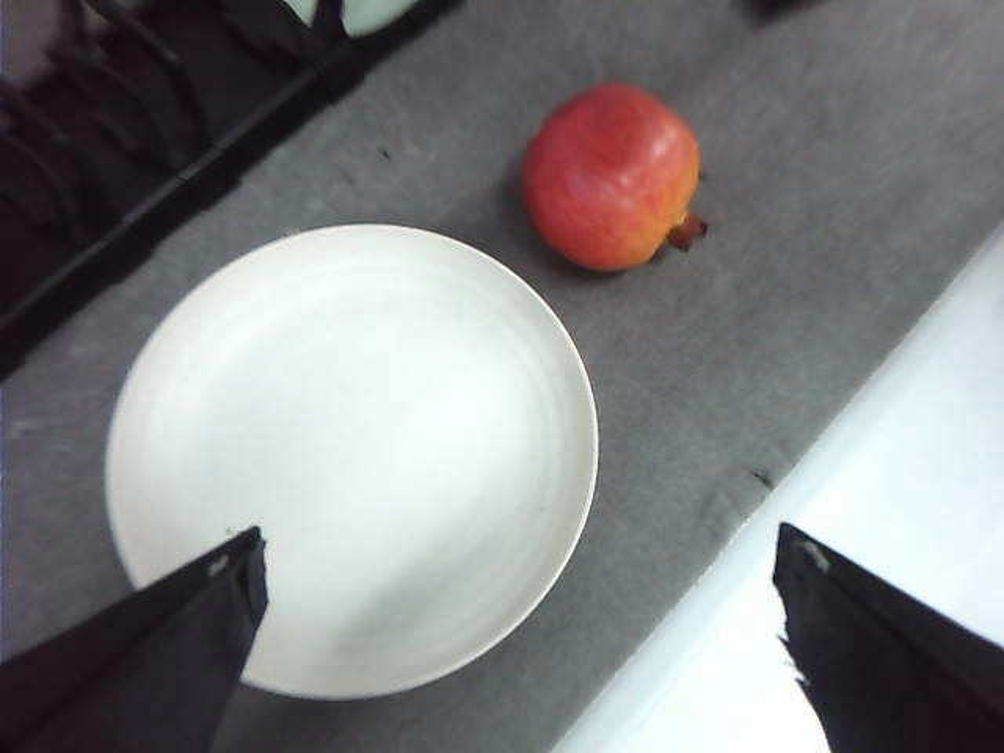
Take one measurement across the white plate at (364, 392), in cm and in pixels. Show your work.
Actual size: about 20.3 cm
Edges: (180, 304), (532, 607)
Size in pixels = sqrt((532 - 180)^2 + (607 - 304)^2) = 464 px
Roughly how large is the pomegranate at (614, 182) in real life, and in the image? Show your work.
Actual size: about 7.9 cm
Edges: (584, 92), (641, 263)
Size in pixels = sqrt((641 - 584)^2 + (263 - 92)^2) = 180 px
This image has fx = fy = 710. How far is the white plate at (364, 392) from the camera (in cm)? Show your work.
Distance = focal length * actual size / size in pixels = 710 * 20.3 / 464 = 31.1 cm
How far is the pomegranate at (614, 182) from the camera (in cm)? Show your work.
Distance = focal length * actual size / size in pixels = 710 * 7.9 / 180 = 31.2 cm
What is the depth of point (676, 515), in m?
0.32
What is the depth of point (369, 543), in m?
0.31
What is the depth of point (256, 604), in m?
0.12
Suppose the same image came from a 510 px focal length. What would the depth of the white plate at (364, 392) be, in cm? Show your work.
Distance = focal length * actual size / size in pixels = 510 * 20.3 / 464 = 22.3 cm
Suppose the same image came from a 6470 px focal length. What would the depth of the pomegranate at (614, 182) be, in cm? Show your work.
Distance = focal length * actual size / size in pixels = 6470 * 7.9 / 180 = 284.0 cm
